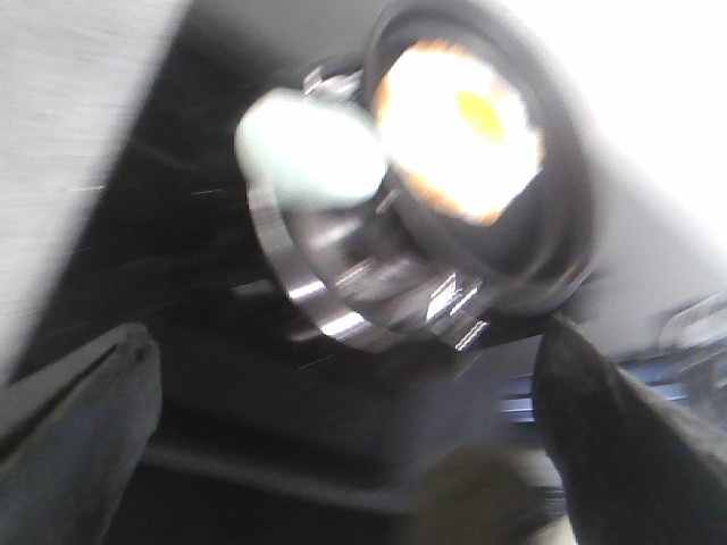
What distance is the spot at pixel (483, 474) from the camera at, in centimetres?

32.7 centimetres

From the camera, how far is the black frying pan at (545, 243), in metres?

0.304 metres

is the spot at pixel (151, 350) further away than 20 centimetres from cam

No

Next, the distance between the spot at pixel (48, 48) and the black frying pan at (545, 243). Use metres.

0.259 metres

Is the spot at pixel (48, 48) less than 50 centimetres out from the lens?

Yes

